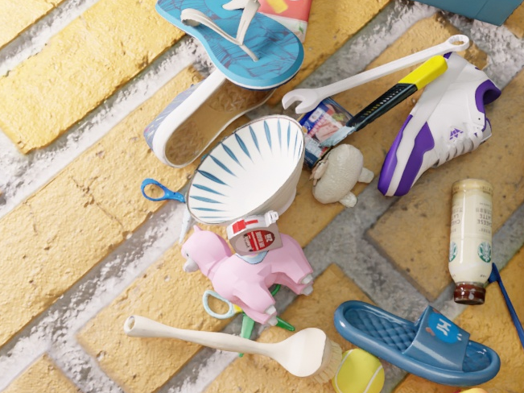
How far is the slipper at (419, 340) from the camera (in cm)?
90.8
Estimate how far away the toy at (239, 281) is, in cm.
92.5
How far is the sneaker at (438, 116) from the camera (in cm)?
100.4
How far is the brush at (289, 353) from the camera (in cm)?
89.8
